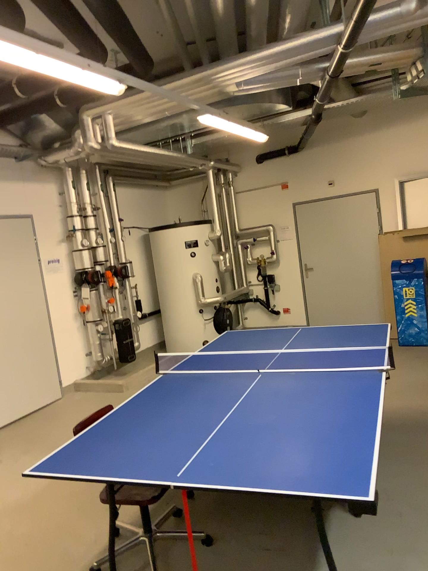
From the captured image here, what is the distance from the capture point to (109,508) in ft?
7.97

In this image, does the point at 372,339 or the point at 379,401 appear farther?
the point at 372,339

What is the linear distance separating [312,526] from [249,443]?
945 millimetres

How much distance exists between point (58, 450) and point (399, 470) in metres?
2.13

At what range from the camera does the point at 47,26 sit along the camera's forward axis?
3.73 meters

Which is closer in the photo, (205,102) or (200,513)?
(200,513)

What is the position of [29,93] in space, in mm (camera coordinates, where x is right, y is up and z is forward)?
(-1498, 1510, 3857)

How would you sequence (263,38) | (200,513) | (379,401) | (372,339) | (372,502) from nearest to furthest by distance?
(372,502)
(379,401)
(200,513)
(372,339)
(263,38)

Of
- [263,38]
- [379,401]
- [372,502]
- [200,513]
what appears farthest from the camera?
[263,38]

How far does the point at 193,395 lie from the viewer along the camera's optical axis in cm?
282

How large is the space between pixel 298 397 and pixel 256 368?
574 mm

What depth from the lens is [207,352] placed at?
3.56 meters

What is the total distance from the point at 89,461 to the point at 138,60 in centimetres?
377

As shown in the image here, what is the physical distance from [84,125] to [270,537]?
3867 millimetres

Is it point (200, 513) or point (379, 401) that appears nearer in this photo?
point (379, 401)

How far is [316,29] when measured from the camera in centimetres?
379

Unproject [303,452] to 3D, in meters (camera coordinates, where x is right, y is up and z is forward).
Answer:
(0.37, -0.71, 1.93)

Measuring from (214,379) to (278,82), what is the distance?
9.22ft

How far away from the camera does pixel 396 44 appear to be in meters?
3.89

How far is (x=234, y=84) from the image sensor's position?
4.09 meters

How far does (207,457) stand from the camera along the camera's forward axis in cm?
201

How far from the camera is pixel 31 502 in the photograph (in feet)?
10.9

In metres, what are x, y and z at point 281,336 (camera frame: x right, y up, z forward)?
(0.56, -0.47, 3.90)
